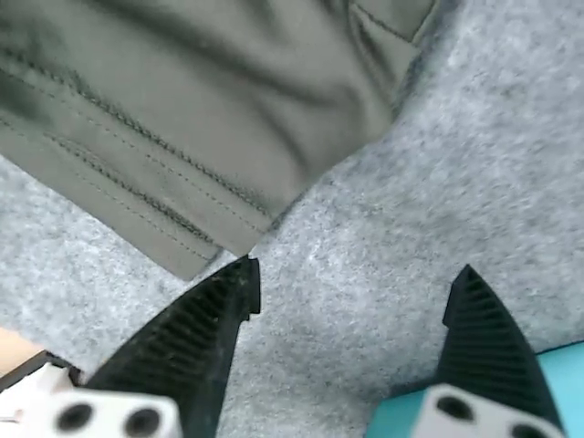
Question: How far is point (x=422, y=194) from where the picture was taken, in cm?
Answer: 14.4cm.

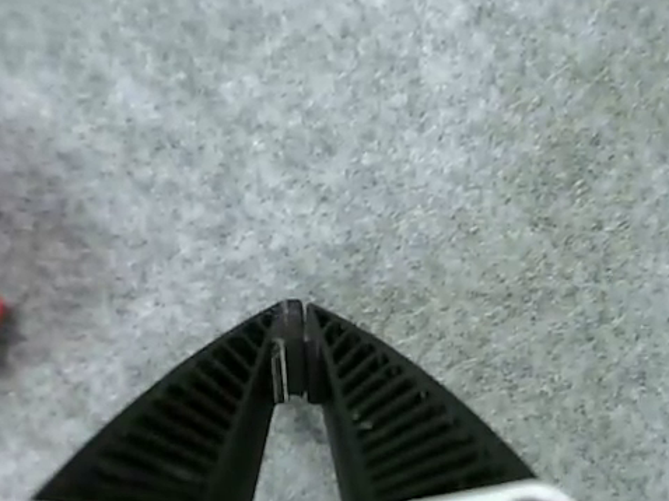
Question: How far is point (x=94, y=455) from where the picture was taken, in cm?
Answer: 8.8cm.

